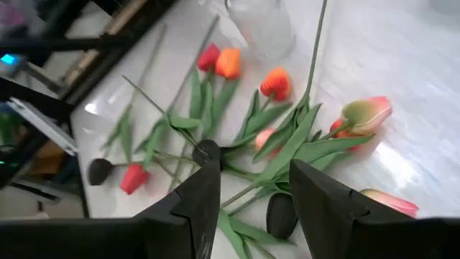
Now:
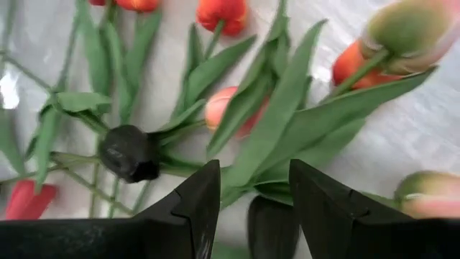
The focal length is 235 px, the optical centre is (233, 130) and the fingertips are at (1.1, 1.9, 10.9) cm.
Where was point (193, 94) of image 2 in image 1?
[250, 129]
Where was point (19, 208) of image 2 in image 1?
[128, 183]
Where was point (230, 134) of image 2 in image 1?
[265, 155]
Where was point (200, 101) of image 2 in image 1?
[253, 133]
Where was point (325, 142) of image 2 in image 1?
[316, 163]
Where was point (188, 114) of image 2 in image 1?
[245, 139]
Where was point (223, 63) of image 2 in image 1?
[270, 115]
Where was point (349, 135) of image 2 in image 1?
[329, 161]
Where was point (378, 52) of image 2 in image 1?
[346, 122]
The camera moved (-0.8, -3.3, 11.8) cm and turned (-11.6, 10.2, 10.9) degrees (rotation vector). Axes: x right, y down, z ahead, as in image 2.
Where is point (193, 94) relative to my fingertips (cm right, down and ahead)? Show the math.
Match in image 1: (250, 129)
Lens distortion: small, but the parallax is too slight for a reliable depth
Depth by eye ≈ 17.4 cm
Right of the camera = (x - centre x) × depth / focal length = (193 - 233) × 17.4 / 235 = -3.0 cm
Down from the camera = (y - centre y) × depth / focal length = (94 - 130) × 17.4 / 235 = -2.7 cm
Offset = (right, down, depth) - fingertips = (-3.0, -2.7, 17.4) - (1.1, 1.9, 10.9) = (-4.1, -4.6, 6.5) cm
Would the fingertips close on that exact spot? no
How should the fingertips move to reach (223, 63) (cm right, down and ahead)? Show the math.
Match in image 1: (270, 115)
Lens distortion: small
Without the rotation = (270, 115) rotated by (11.6, -10.2, -10.9) degrees = (220, 64)
Shift in x = 220 - 223 = -3 px, too small to triangulate
Depth by eye ≈ 17.1 cm
Right of the camera = (x - centre x) × depth / focal length = (223 - 233) × 17.1 / 235 = -0.7 cm
Down from the camera = (y - centre y) × depth / focal length = (63 - 130) × 17.1 / 235 = -4.9 cm
Offset = (right, down, depth) - fingertips = (-0.7, -4.9, 17.1) - (1.1, 1.9, 10.9) = (-1.8, -6.8, 6.2) cm
Would the fingertips close on that exact spot? no
